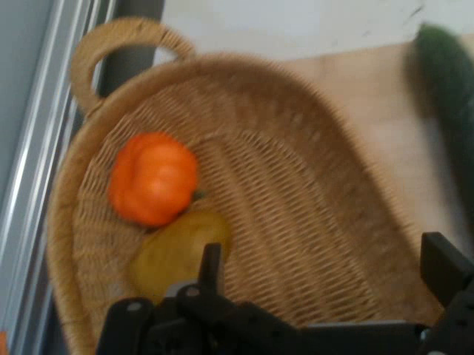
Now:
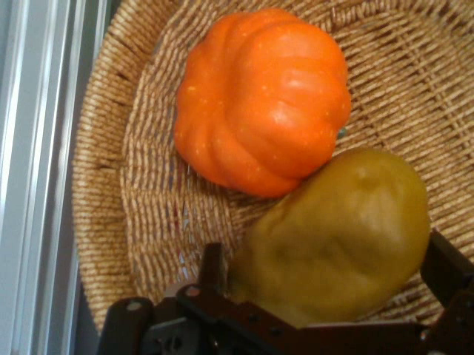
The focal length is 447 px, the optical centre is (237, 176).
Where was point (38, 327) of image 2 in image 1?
[21, 311]
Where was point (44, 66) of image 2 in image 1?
[46, 137]
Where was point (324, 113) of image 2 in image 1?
[176, 188]
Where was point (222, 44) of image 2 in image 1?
[133, 148]
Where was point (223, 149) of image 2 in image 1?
[126, 202]
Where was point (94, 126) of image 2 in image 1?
[61, 186]
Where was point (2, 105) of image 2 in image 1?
[16, 159]
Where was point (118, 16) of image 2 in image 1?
[80, 132]
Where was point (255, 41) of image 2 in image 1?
[146, 149]
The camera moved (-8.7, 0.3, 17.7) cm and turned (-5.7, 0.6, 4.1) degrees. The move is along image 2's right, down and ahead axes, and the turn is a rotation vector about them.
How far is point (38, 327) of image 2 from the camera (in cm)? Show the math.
Match in image 1: (21, 311)
Lens distortion: small
Corrected for the turn = (21, 311) rotated by (5.7, -0.6, -4.1) degrees = (29, 279)
Shift in y = 279 − 327 = -48 px
Pixels from centre = 279 − 176 = 103 px
Depth = (focal length × move down − pixels from centre × move ahead) / shift = (447 × 0.3 − 103 × 17.7) / (-48) = (134.1 − 1823.1) / (-48) = -1689 / (-48) = 35.2 cm
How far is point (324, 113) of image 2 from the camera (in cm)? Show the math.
Match in image 1: (176, 188)
Lens distortion: small
Corrected for the turn = (176, 188) rotated by (5.7, -0.6, -4.1) degrees = (171, 148)
Shift in x = 171 − 324 = -153 px
Pixels from centre = 171 − 237 = -66 px
Depth = (focal length × move right − pixels from centre × move ahead) / shift = (447 × (-8.7) − (-66) × 17.7) / (-153) = (-3888.9 − (-1168.2)) / (-153) = -2720.7 / (-153) = 17.8 cm
